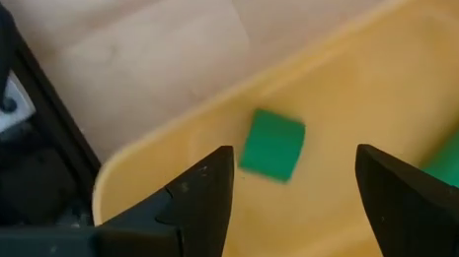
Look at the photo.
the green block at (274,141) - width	3.0 cm
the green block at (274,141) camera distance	17.7 cm
